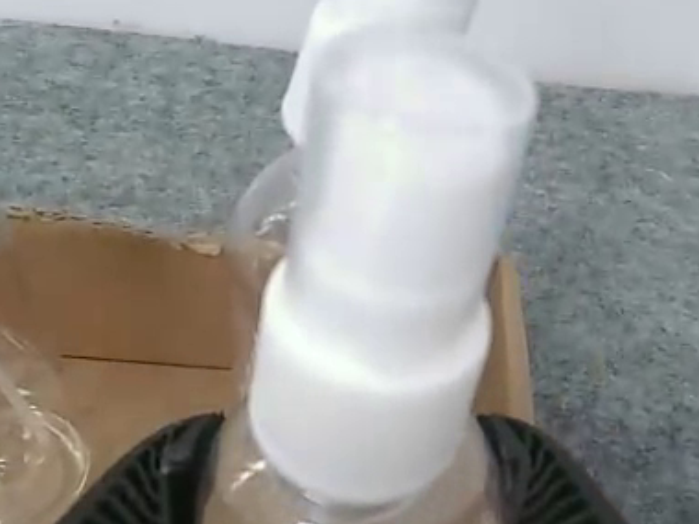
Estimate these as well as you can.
Prompt: The spot at (x=249, y=92) is how far from the camera in centimeters? Just the number.
Response: 40.3

Prompt: Which is further off, the spot at (x=628, y=15) or the spot at (x=653, y=322)?
Response: spot at (x=628, y=15)

Prompt: quick q: the spot at (x=630, y=232) farther from cam than the spot at (x=186, y=87)? True or false?
Response: false

